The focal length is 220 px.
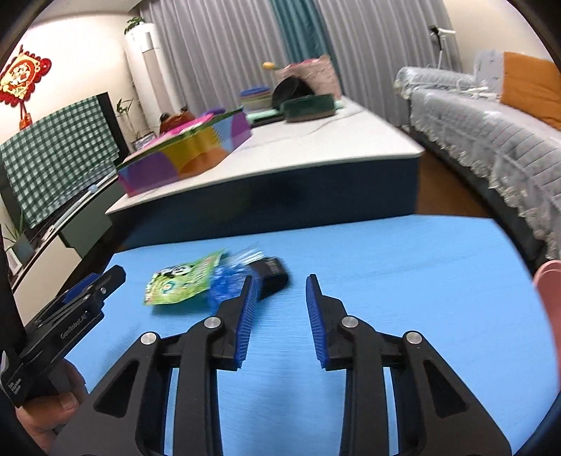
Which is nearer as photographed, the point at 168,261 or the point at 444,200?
the point at 168,261

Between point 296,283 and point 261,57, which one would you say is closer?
point 296,283

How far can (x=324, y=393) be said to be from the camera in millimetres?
132

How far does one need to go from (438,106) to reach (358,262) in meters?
1.139

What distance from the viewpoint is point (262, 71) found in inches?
62.85

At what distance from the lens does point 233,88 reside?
172.7cm

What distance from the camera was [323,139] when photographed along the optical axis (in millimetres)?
307

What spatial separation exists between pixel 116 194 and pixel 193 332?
1.495 m

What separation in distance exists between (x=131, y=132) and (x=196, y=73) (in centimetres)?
90.2

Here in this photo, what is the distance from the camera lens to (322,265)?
0.778 feet

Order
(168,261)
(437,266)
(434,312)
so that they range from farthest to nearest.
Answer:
(168,261) > (437,266) > (434,312)

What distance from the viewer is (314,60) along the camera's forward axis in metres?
0.581

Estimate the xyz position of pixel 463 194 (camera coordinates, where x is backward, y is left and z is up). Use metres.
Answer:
(-0.731, -0.859, 0.171)

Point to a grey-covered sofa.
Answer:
(491,132)

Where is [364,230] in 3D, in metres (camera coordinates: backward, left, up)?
(-0.256, -0.105, 0.000)

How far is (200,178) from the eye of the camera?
0.300m

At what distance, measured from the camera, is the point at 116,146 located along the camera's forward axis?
1181 millimetres

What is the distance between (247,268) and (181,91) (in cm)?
234.3

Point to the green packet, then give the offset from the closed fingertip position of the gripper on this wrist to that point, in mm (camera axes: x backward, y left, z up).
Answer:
(182,282), offset (-125, 128, -31)
